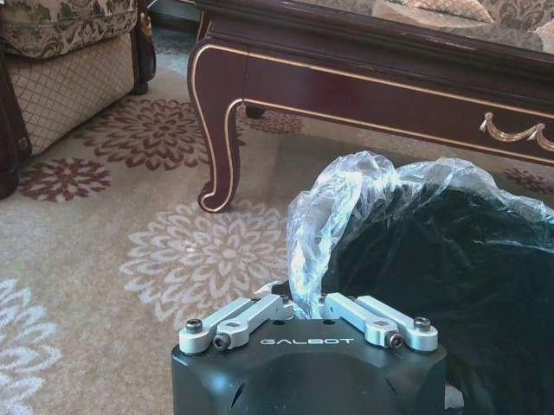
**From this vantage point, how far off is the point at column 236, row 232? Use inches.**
around 34.0in

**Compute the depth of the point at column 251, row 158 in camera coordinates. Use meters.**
around 1.188m

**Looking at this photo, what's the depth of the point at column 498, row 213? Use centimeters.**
around 24.1cm

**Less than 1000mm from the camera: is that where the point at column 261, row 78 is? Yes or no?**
yes

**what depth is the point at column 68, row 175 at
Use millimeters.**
around 934mm

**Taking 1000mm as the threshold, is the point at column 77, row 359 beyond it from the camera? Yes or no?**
no

